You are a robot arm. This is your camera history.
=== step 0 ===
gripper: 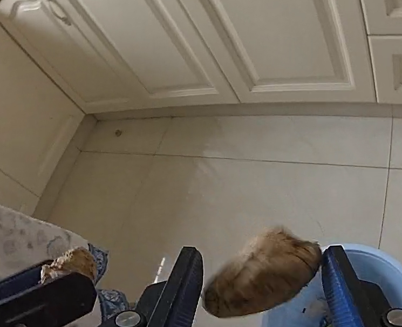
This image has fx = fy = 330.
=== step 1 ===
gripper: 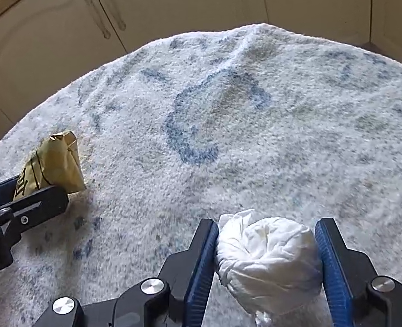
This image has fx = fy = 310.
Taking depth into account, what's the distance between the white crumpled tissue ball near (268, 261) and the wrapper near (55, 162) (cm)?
13.4 cm
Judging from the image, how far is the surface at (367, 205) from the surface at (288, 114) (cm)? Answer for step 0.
37.8 cm
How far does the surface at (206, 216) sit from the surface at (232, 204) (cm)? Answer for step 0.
8.1 cm
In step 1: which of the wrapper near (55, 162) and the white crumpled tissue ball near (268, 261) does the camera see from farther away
The wrapper
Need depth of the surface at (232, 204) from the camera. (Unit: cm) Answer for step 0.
89.8 cm
